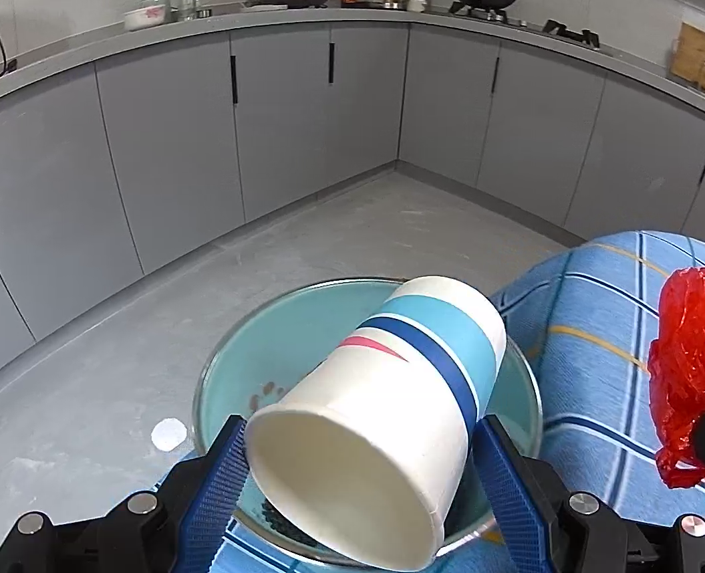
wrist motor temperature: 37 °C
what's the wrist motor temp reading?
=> The wrist motor is at 37 °C.
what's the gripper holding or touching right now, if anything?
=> It's holding a white paper cup with blue stripes.
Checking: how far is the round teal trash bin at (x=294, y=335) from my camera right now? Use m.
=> 0.33 meters
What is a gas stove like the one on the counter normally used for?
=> It's used for cooking food.
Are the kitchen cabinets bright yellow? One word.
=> No
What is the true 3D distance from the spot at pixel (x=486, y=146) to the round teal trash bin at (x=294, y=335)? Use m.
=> 1.47 meters
